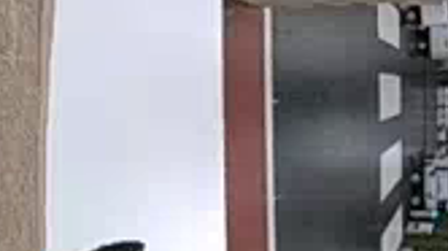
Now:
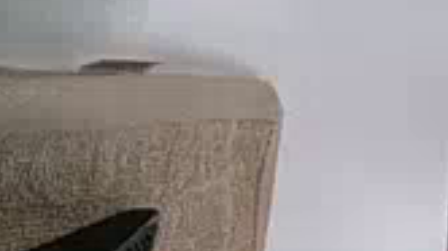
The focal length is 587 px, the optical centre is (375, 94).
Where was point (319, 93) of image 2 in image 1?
out of view
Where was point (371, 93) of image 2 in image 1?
out of view
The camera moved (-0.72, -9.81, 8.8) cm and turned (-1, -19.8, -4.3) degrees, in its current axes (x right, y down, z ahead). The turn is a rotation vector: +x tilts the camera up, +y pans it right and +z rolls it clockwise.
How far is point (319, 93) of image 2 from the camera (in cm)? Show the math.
Match in image 1: out of view, so can't triangulate
Depth ~ 29.4 cm
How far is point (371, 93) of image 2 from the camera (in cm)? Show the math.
Match in image 1: out of view, so can't triangulate
Depth ~ 33.6 cm
